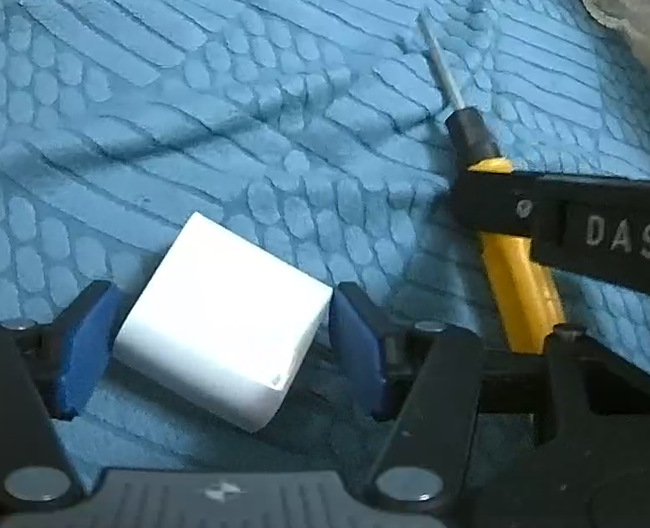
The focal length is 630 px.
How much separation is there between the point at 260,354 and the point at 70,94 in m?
0.12

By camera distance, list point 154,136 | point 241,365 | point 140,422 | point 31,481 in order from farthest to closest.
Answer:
point 154,136 → point 140,422 → point 241,365 → point 31,481

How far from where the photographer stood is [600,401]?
0.301ft

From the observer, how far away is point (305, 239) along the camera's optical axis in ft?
0.67

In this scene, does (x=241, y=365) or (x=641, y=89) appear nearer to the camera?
(x=241, y=365)

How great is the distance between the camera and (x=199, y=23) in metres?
0.22

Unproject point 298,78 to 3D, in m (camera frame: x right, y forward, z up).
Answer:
(-0.009, 0.223, 0.067)

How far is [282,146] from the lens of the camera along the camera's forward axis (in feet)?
0.70

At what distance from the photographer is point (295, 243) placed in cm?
20.3

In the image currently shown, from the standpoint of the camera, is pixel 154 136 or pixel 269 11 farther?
pixel 269 11

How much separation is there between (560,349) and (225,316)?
7.7cm

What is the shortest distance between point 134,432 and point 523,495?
4.91 inches

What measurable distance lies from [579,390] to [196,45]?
0.605ft

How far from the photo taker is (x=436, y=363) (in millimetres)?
96

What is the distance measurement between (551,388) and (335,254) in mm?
124

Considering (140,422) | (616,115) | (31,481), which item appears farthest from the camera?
(616,115)

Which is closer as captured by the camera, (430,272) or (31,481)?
(31,481)

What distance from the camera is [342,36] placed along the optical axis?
24.1 cm

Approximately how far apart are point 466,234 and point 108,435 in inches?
5.36

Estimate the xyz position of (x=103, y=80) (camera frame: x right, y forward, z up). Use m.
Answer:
(-0.075, 0.200, 0.062)

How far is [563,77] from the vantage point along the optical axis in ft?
0.92

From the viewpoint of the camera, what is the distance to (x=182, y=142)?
201 millimetres

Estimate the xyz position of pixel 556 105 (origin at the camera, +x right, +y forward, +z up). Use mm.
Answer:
(108, 271, 69)
